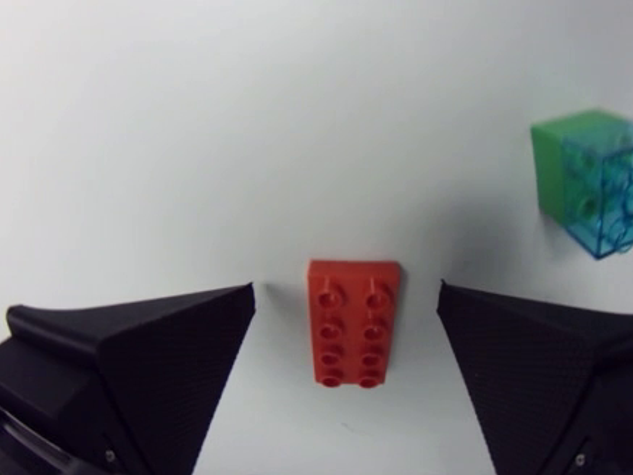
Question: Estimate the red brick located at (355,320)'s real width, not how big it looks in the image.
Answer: Around 3.1 cm, I'd say.

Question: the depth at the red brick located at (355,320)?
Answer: About 11.3 cm from the camera.

